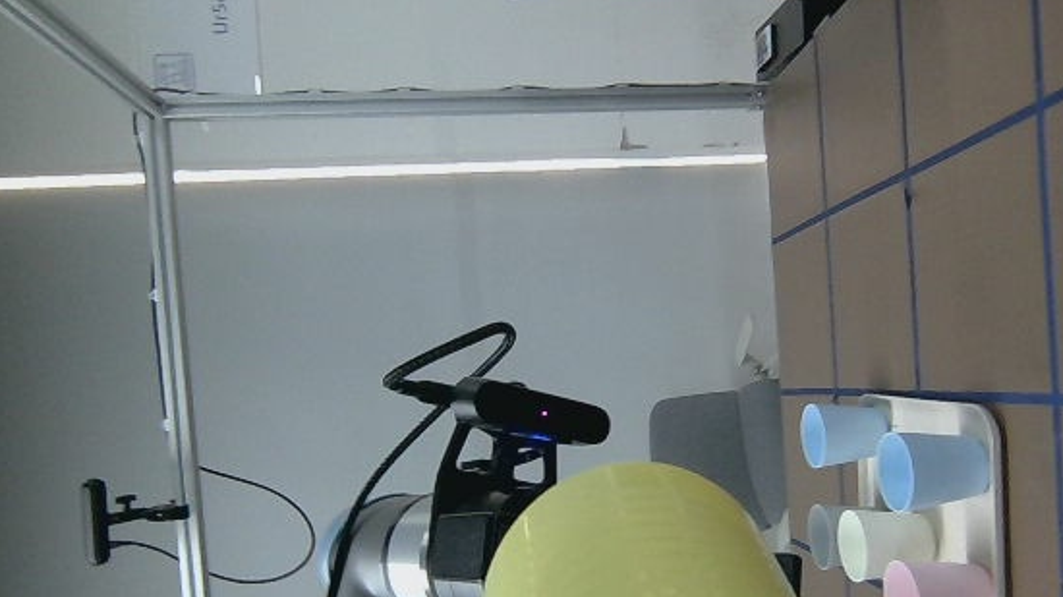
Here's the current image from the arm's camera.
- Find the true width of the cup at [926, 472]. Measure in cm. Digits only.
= 6.6
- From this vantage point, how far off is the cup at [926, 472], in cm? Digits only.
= 81.4
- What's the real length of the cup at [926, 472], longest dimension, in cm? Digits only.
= 9.9
